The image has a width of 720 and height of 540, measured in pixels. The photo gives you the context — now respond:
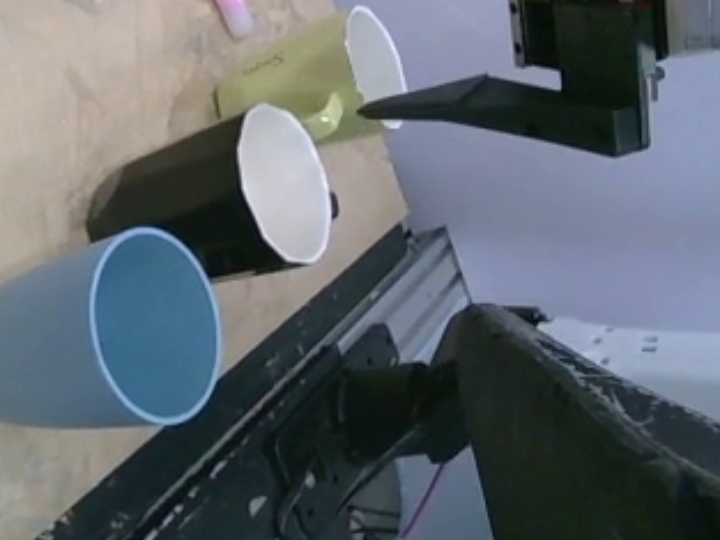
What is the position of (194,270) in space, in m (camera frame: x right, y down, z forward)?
(-0.072, 0.000, 0.382)

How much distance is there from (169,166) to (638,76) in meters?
0.220

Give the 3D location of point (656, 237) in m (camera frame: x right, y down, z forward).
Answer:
(0.260, -0.031, 0.836)

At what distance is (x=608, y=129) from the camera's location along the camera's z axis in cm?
38.2

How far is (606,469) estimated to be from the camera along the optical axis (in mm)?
97

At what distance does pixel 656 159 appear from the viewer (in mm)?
808

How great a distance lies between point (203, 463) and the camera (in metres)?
0.527

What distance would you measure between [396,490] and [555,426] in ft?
1.995

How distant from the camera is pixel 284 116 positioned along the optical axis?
459 mm

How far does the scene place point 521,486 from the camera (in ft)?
0.407

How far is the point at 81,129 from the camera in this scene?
19.03 inches

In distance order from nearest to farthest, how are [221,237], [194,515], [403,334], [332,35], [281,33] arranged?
[221,237] < [194,515] < [332,35] < [281,33] < [403,334]

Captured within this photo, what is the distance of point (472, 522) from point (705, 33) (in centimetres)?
58.1

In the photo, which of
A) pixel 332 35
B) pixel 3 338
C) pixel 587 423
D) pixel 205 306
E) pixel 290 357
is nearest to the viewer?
pixel 587 423

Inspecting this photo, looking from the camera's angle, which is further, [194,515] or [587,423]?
[194,515]

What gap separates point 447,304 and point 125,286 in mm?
533

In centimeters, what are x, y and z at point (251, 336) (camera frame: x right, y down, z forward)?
(-7.2, 4.3, 59.4)

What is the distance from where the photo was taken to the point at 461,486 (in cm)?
81.5

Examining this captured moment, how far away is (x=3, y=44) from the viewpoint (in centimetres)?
44.1

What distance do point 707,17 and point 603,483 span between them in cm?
26.2

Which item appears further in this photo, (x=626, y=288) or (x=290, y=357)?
(x=626, y=288)

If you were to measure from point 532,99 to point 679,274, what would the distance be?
1.613 ft
